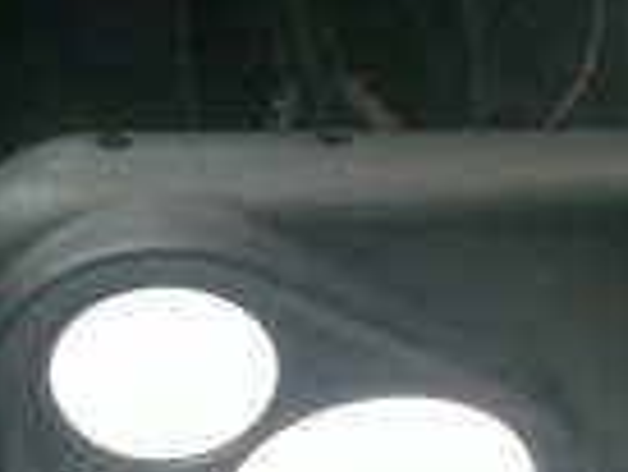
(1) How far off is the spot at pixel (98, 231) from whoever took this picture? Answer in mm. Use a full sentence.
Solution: From the lens, the spot at pixel (98, 231) is about 75 millimeters away.
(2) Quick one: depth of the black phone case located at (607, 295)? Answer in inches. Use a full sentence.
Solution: Seen from the camera, the black phone case located at (607, 295) lies at a depth of 3.3 inches.
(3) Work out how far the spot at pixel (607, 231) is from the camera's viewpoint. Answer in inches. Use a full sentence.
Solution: Along the camera's viewing axis, the spot at pixel (607, 231) is 3.2 inches out.
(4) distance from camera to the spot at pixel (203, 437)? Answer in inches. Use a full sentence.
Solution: The camera is separated from the spot at pixel (203, 437) by 3.2 inches.
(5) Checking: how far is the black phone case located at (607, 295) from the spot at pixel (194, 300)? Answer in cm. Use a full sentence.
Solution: In the real scene, the black phone case located at (607, 295) and the spot at pixel (194, 300) are separated by 3.4 centimeters, point to point.
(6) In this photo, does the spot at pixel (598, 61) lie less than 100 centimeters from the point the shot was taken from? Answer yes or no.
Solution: no
